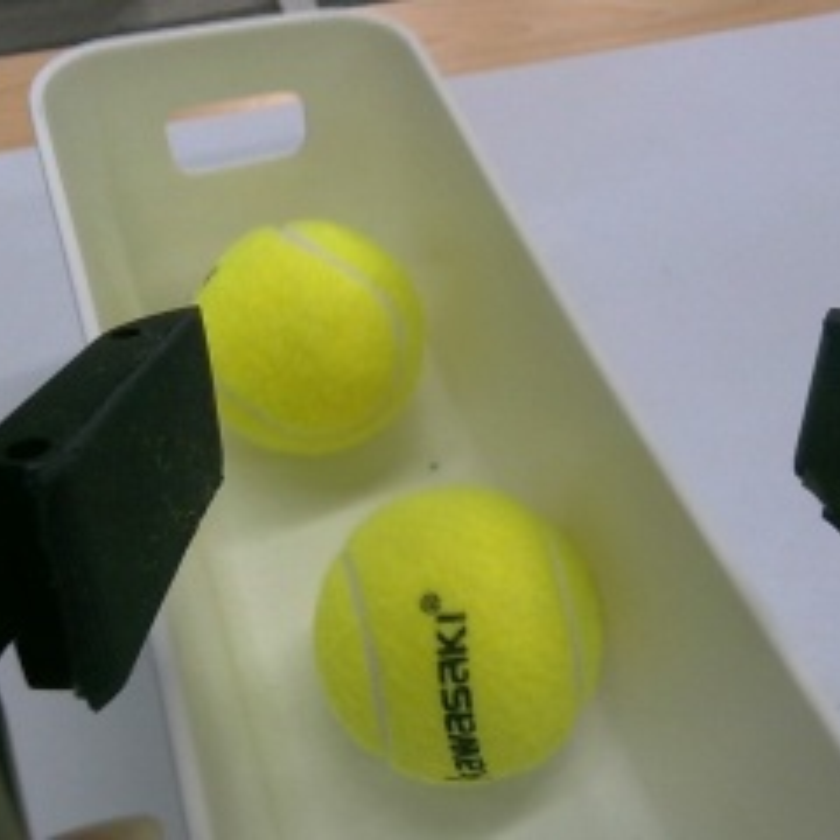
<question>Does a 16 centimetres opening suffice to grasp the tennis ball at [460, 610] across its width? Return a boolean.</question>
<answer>True</answer>
